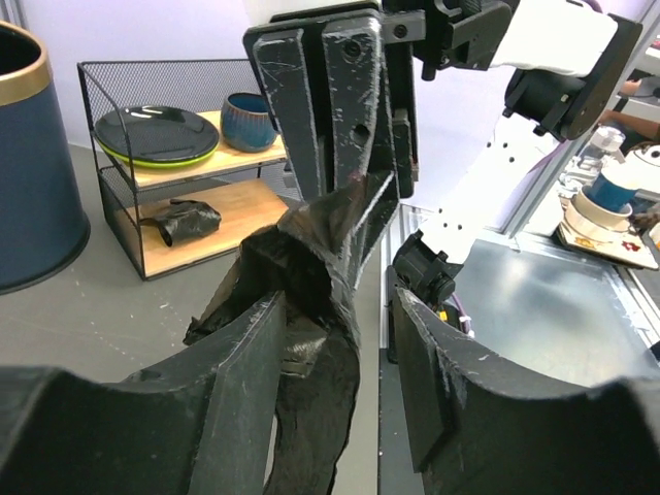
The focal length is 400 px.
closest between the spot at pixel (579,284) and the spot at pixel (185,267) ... The spot at pixel (185,267)
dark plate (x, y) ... (155,132)
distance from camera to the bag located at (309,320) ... 169 mm
